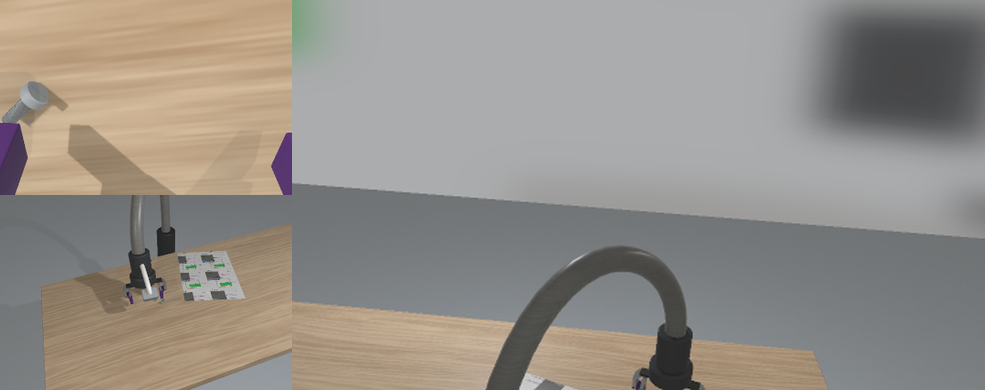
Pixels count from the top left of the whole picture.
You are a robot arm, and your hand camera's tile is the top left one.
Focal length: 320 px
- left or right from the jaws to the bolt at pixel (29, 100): left
